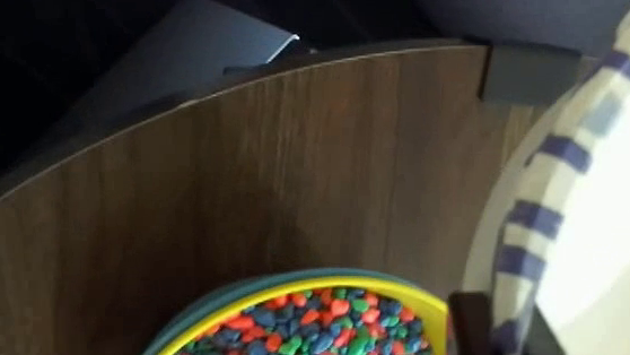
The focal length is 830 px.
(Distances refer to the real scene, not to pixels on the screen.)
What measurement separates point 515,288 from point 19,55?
4.063 feet

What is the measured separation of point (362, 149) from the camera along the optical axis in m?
0.37

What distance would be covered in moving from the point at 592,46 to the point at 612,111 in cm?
113.5

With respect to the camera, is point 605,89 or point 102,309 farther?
point 102,309

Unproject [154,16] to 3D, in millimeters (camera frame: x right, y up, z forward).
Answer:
(-249, 248, 1318)

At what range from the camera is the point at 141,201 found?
343 mm

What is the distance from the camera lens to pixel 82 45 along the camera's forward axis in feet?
4.24

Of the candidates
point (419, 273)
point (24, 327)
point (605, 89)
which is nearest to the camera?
point (605, 89)

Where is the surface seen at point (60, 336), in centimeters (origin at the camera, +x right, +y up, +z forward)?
(-10.7, -6.7, 34.9)

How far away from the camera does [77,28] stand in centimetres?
128.5

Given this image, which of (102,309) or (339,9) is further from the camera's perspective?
(339,9)

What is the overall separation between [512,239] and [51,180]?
23.1cm

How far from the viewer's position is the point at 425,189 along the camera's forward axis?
0.39 m

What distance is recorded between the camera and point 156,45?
3.989 feet

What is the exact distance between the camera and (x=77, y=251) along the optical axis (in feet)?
1.11

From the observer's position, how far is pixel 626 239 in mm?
207

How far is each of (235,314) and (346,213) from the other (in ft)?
0.28

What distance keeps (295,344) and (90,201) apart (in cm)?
10.0

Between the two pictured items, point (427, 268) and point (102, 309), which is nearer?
point (102, 309)

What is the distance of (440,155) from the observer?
1.267ft

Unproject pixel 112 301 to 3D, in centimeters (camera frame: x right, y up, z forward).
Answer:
(-8.6, -5.3, 35.2)

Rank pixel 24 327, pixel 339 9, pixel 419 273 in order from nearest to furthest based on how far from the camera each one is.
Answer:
pixel 24 327 → pixel 419 273 → pixel 339 9
